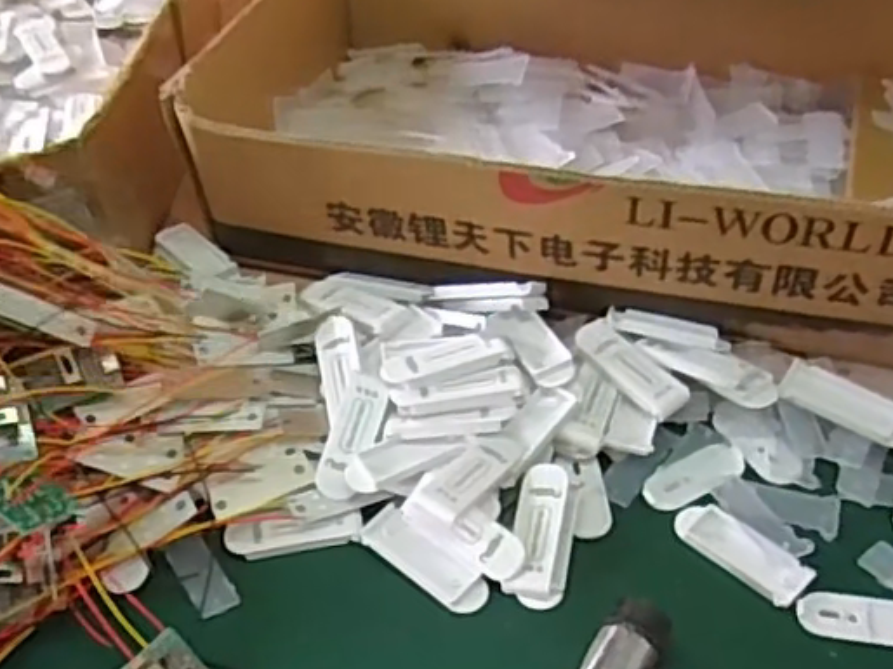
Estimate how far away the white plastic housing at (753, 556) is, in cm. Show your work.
Endpoints: (680, 511), (802, 594)
True size ~ 6.1 cm
Apparent size = sqrt((802 - 680)**2 + (594 - 511)**2) = 148 px
Focal length ~ 1000 px
Distance from the camera = focal length * true size / apparent size = 1000 * 6.1 / 148 = 41.2 cm
